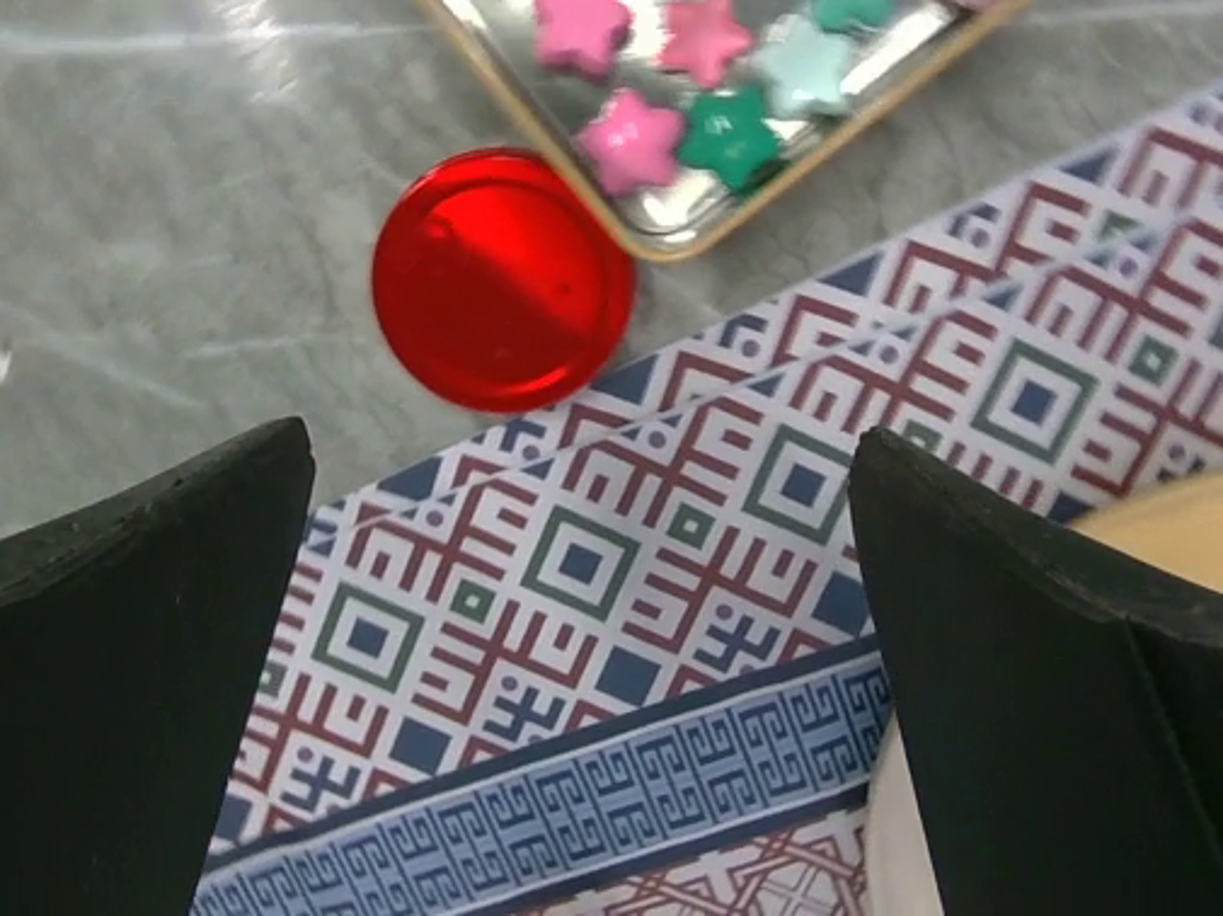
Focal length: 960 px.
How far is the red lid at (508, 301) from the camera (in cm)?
22.6
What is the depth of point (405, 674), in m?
0.260
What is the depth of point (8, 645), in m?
0.078
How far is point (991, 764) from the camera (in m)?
0.092
